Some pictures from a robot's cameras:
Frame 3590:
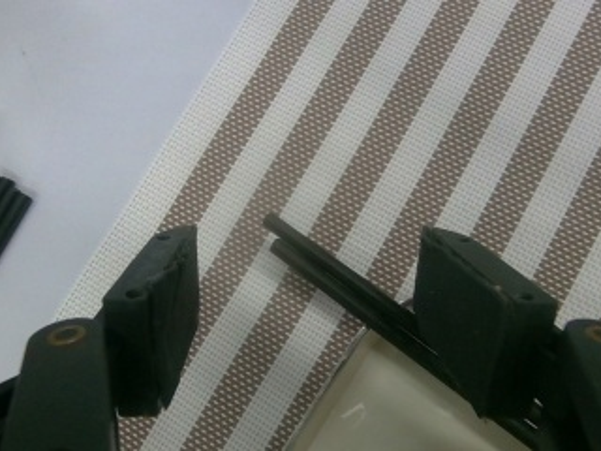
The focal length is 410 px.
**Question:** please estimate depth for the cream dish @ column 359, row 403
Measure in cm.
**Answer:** About 12.5 centimetres.

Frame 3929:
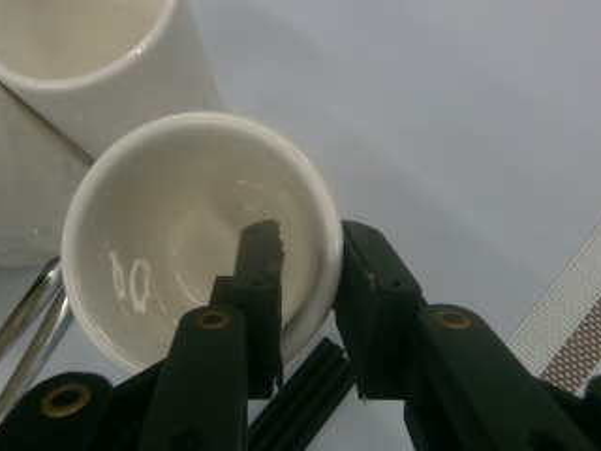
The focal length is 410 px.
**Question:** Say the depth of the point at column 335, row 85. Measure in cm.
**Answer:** About 18.1 centimetres.

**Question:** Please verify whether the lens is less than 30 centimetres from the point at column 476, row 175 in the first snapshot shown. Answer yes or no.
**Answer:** Yes.

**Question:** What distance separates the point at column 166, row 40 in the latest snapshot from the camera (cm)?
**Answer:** About 11.3 centimetres.

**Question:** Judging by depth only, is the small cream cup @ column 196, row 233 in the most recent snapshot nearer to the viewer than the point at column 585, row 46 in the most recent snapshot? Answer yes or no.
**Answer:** Yes.

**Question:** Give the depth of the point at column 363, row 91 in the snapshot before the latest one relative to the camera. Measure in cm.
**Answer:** About 14.3 centimetres.

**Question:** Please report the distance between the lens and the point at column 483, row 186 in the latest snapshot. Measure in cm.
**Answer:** About 16.6 centimetres.

